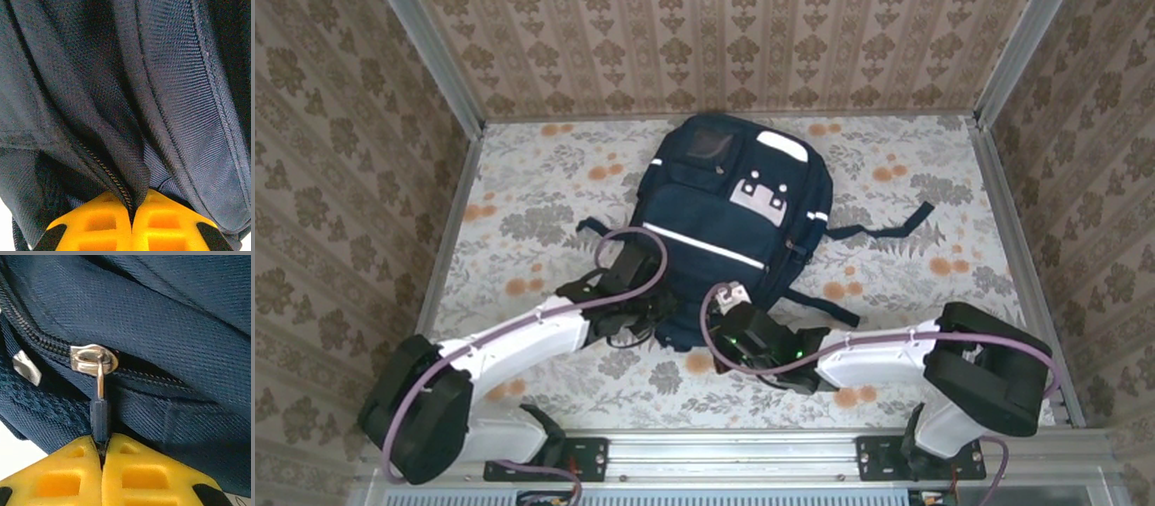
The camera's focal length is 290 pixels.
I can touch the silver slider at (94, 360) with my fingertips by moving 0.00 m left, 0.03 m up and 0.01 m forward.
